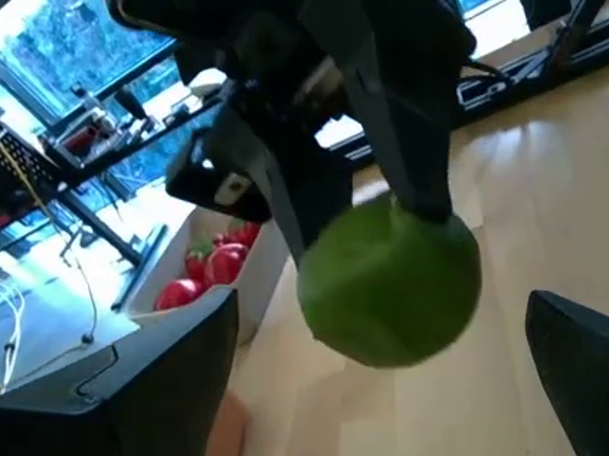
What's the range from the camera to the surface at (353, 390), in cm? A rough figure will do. Around 38 centimetres.
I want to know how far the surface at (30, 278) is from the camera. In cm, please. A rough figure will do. I'd estimate 462 centimetres.
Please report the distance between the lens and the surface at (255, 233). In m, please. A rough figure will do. Looks like 0.57 metres.
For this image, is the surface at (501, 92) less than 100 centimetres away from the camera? Yes.
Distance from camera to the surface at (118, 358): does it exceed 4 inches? No.
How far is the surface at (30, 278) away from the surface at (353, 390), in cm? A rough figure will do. ~499 centimetres
